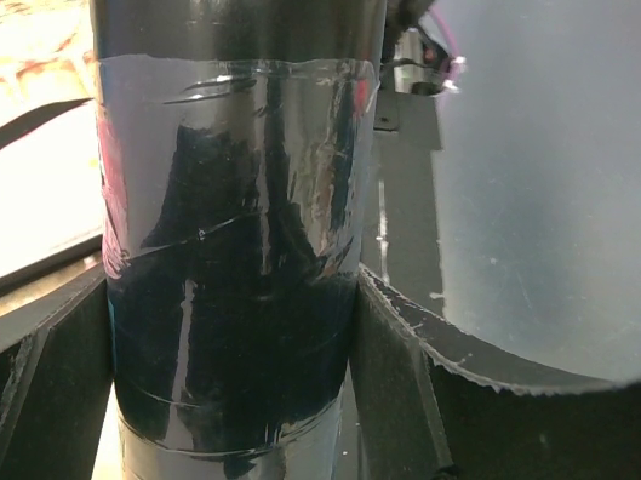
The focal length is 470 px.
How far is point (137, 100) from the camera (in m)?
0.087
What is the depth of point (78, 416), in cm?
10.6
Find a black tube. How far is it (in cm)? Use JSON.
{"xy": [241, 70], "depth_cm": 8.1}
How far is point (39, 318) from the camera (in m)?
0.095
